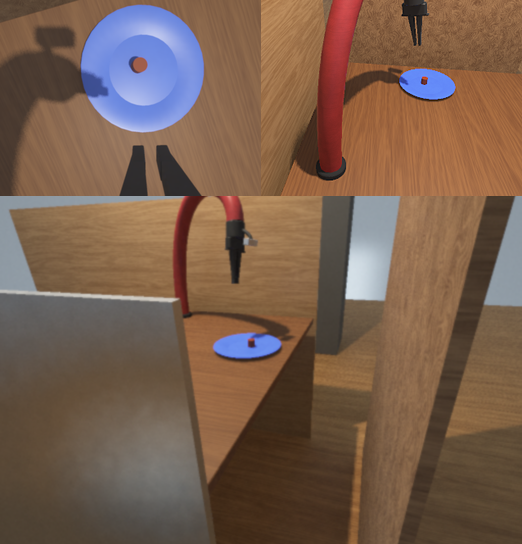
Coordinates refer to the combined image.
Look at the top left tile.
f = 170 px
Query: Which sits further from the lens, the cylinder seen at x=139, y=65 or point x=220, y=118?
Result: point x=220, y=118
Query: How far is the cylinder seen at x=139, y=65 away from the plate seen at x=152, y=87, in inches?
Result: approximately 2.5 inches
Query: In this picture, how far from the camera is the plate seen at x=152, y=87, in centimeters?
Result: approximately 37.7 centimeters
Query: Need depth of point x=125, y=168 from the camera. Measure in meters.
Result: approximately 0.381 meters
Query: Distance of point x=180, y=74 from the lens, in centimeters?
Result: approximately 38.4 centimeters
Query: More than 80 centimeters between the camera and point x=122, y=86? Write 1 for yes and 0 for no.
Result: 0
